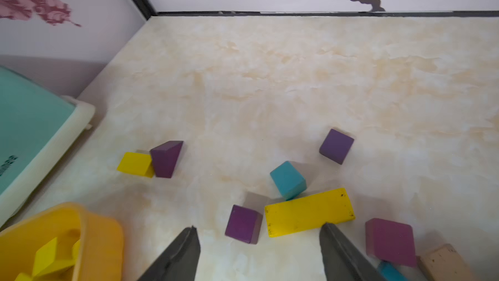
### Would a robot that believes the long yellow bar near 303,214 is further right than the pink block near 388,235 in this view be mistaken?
yes

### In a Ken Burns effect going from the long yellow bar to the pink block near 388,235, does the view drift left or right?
right

